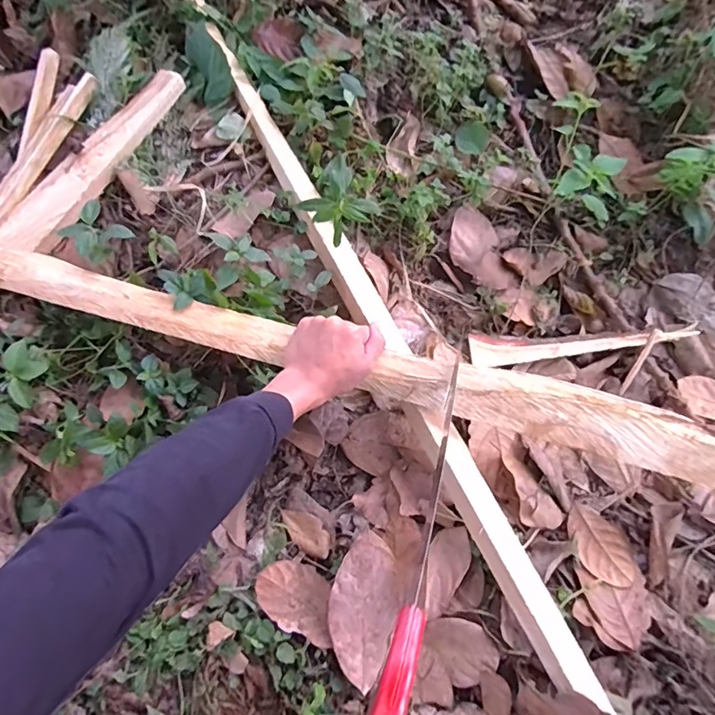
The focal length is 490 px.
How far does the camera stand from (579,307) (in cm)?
71.2

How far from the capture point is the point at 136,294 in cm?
58.6

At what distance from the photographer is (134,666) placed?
52.1 centimetres

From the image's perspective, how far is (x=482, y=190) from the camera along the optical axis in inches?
27.21

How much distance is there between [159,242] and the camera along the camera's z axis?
0.640 m

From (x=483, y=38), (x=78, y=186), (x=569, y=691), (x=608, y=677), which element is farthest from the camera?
(x=483, y=38)

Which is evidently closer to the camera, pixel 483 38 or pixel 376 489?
pixel 376 489

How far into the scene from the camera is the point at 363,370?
540 mm

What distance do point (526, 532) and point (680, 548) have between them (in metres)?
0.200

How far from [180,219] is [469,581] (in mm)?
590

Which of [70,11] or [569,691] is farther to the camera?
[70,11]

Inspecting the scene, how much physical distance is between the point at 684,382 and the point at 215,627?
2.292 feet

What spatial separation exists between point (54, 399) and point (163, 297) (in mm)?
187

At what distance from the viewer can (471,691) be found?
1.782 ft

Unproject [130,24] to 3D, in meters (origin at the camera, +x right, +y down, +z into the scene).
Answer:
(-0.327, -0.477, 0.691)

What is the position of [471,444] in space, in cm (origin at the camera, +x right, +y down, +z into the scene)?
(14.7, 11.4, 64.1)

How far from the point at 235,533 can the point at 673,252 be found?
76.0cm

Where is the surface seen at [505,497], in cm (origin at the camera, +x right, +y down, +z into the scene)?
(18.5, 17.6, 61.9)

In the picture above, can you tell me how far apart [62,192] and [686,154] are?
780 millimetres

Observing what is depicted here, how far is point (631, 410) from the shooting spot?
0.544 m

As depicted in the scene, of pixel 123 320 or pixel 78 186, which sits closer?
pixel 123 320

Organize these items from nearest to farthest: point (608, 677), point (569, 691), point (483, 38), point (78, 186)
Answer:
point (569, 691), point (608, 677), point (78, 186), point (483, 38)

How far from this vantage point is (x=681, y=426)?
54.4 centimetres
